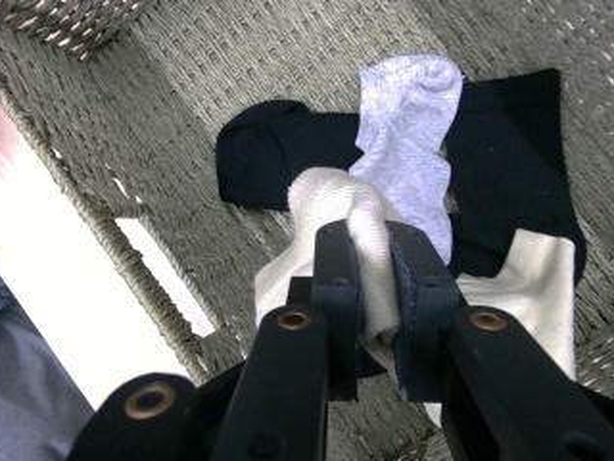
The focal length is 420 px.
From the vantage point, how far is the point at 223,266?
30.0 centimetres

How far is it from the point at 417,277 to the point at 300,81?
24.4cm

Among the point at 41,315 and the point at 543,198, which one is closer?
the point at 543,198

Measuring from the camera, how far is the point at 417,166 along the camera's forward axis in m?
0.262

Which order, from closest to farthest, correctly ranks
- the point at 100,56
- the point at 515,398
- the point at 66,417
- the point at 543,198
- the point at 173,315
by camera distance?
1. the point at 515,398
2. the point at 173,315
3. the point at 543,198
4. the point at 100,56
5. the point at 66,417

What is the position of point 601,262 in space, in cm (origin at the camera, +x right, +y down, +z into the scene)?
(19.0, 2.0, 25.7)

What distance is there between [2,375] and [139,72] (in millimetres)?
269

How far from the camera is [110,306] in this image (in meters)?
0.339

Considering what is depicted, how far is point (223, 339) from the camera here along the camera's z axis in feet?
0.766

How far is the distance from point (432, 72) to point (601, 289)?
0.580 feet

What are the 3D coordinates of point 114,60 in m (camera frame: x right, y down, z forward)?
(-0.144, -0.128, 0.320)

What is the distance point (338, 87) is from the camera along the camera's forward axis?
0.288 meters

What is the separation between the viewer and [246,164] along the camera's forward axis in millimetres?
286

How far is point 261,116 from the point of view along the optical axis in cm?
28.4

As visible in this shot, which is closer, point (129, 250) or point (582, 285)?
point (129, 250)

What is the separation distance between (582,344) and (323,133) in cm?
21.7

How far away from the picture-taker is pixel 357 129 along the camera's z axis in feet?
0.895
